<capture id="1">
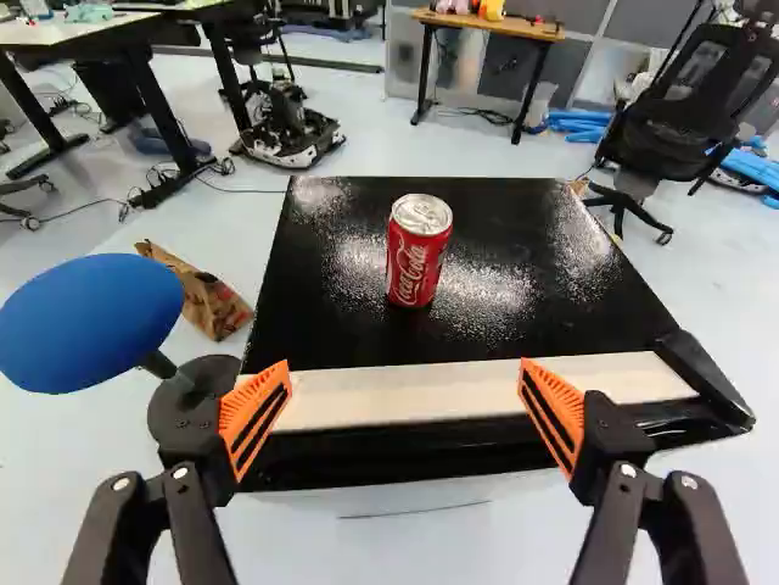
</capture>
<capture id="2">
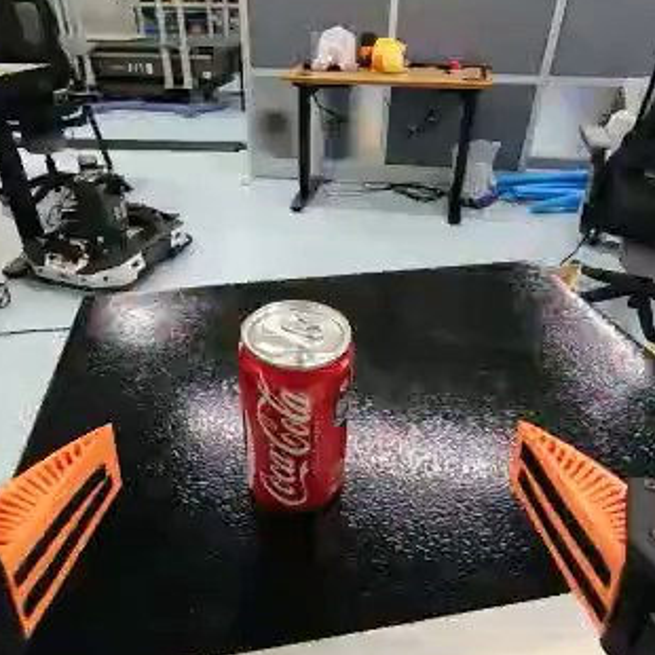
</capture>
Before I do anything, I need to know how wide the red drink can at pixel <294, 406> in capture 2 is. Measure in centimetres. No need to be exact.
5 cm
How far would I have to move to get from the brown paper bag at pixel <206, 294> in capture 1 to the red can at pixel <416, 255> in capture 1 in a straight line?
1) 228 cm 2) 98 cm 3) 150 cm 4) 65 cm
2
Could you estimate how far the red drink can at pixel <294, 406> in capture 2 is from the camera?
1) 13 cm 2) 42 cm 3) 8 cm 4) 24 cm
4
